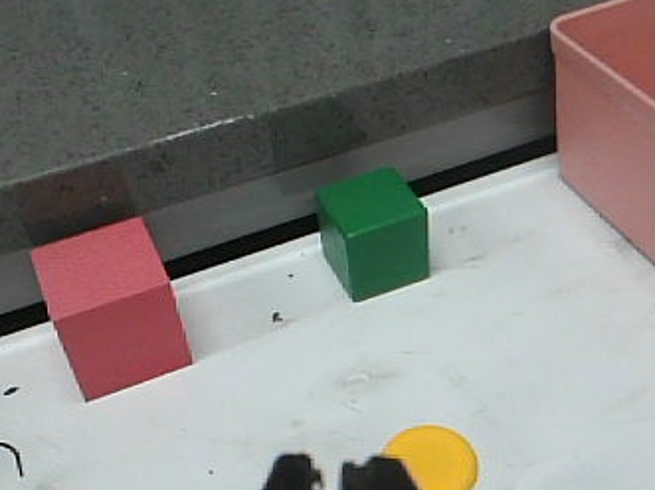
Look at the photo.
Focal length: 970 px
> i need the depth for the pink cube located at <103, 279>
In cm, please. No need to be exact.
It's 48 centimeters away.
> In the real world, how wide is the pink cube located at <103, 279>, in cm? No need to be exact.
Somewhere near 6 centimeters.
> The pink cube located at <103, 279> length, in cm? No need to be exact.
8 centimeters or so.
